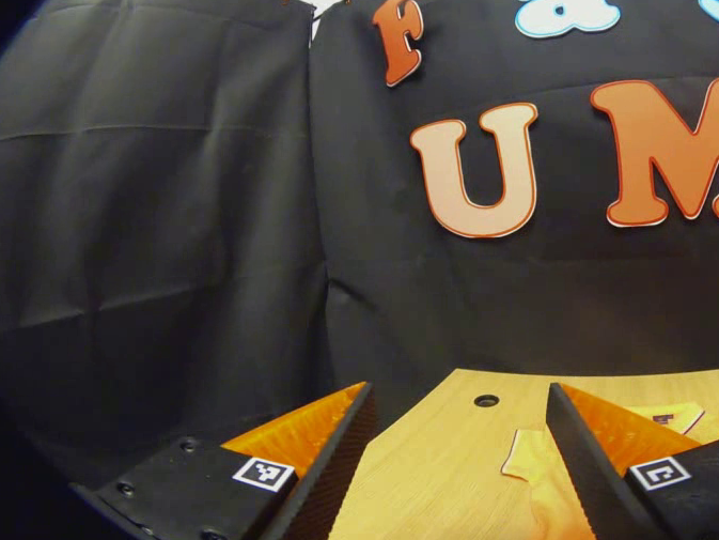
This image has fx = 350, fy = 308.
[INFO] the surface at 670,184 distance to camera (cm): 41.7
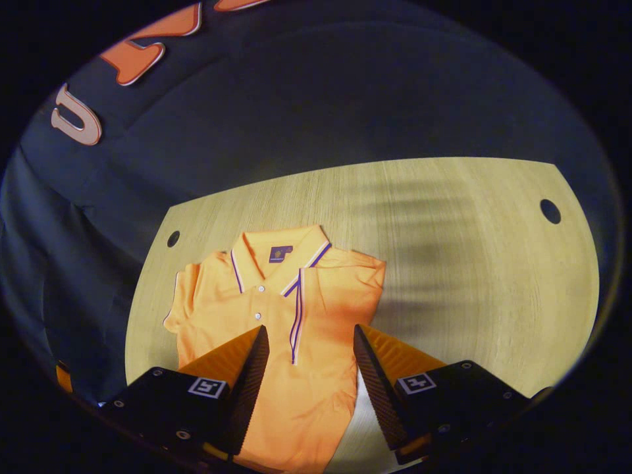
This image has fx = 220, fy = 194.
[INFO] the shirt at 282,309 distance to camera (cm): 27.2
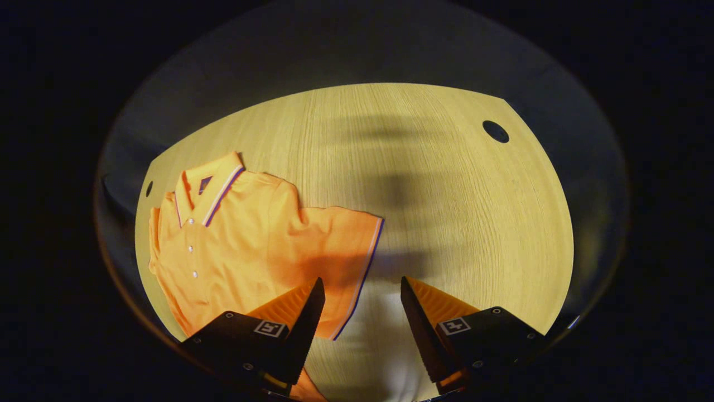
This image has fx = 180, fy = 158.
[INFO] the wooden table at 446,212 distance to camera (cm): 17.5
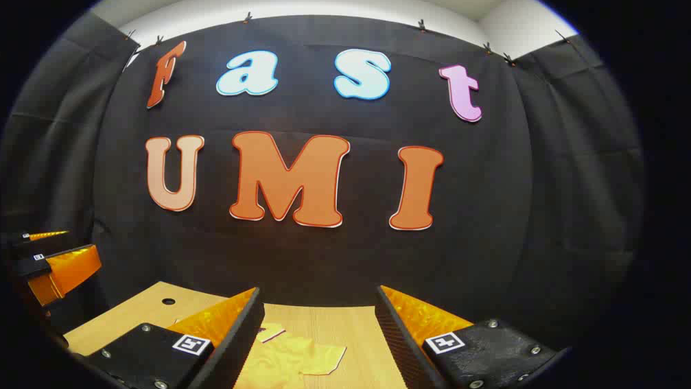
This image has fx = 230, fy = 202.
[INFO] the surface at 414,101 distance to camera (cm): 68.2
